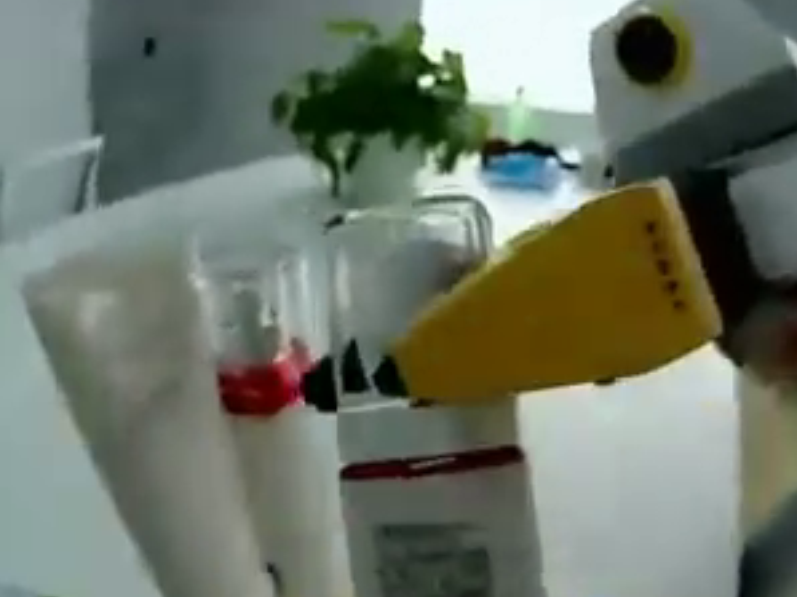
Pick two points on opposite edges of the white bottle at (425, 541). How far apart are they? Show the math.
Real size ~ 2.8 cm
Endpoints: (351, 551), (536, 527)
Size in pixels = sqrt((536 - 351)**2 + (551 - 527)**2) = 187 px
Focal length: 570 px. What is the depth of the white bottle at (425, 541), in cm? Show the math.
Depth = focal length * real size / size in pixels = 570 * 2.8 / 187 = 8.5 cm
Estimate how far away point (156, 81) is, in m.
2.69
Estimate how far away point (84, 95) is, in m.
2.31
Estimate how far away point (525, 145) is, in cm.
128.8
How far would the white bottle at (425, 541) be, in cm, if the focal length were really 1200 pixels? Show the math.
Depth = focal length * real size / size in pixels = 1200 * 2.8 / 187 = 18.0 cm
